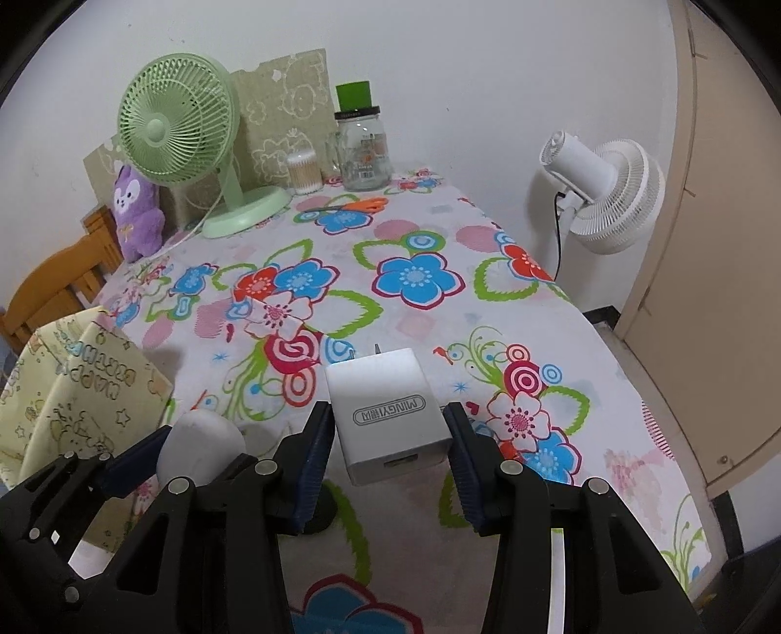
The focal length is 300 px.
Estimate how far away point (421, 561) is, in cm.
11.5
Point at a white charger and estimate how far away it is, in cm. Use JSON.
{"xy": [391, 427], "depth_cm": 10.1}
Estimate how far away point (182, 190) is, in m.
0.475
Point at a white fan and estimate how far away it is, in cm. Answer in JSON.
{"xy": [611, 206], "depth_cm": 42.8}
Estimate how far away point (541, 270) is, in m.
0.261
